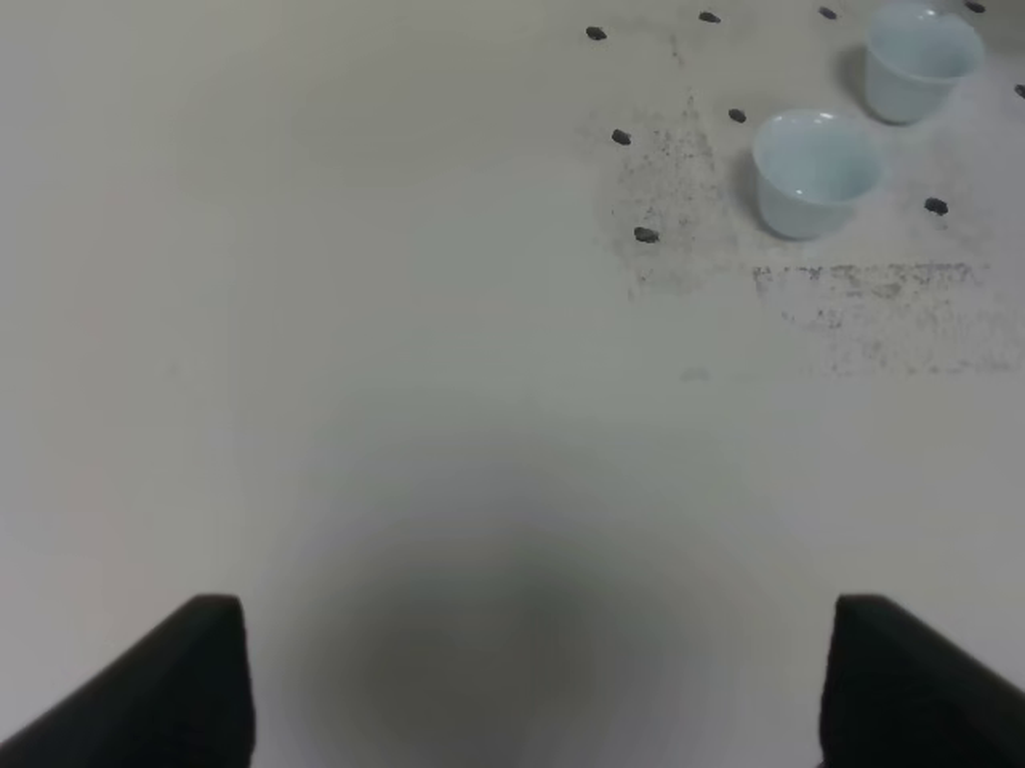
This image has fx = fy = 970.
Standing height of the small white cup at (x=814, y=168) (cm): 3.7
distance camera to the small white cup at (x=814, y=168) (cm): 42.5
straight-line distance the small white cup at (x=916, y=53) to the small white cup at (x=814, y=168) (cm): 9.6
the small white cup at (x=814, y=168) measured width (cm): 5.1
